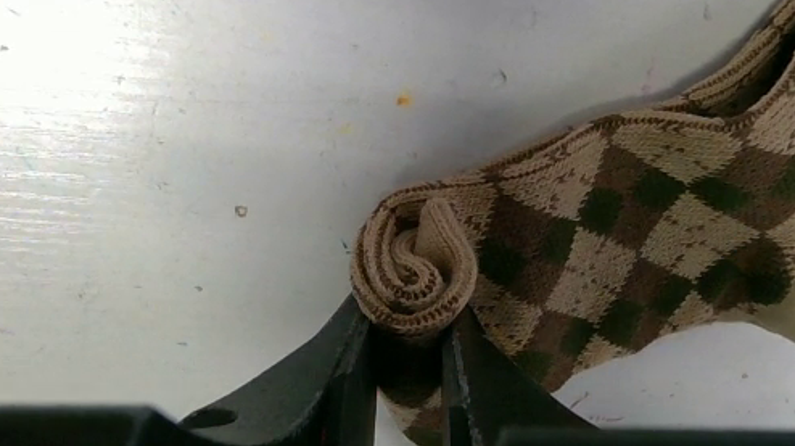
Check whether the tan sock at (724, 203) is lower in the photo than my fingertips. no
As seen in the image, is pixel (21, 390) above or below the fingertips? below
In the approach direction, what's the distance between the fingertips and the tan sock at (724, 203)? 0.02 m
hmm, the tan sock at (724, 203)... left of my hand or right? right
